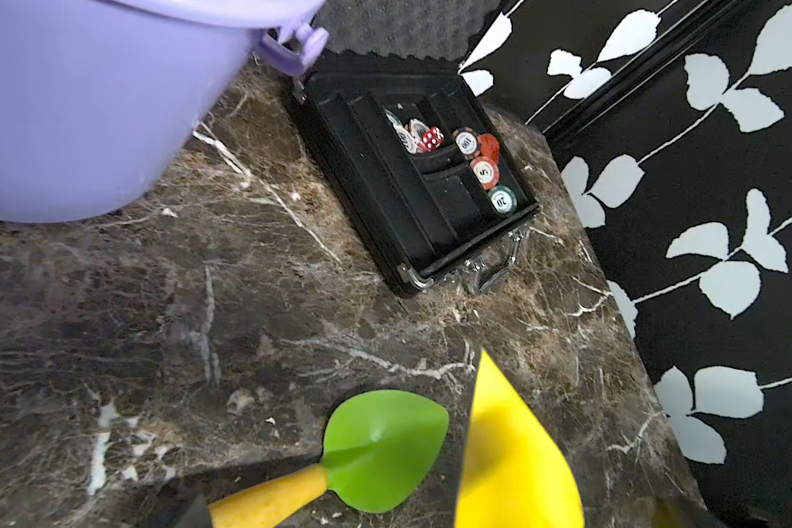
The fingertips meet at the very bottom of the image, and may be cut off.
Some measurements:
What left-right shift would put the TCP in line with the small green leaf-shaped spade near (x=384, y=448)? Use centimeters. Answer: 3.1 centimeters left
how far ahead along the gripper direction is the small green leaf-shaped spade near (x=384, y=448)
Use centimeters. Answer: 16.5 centimeters
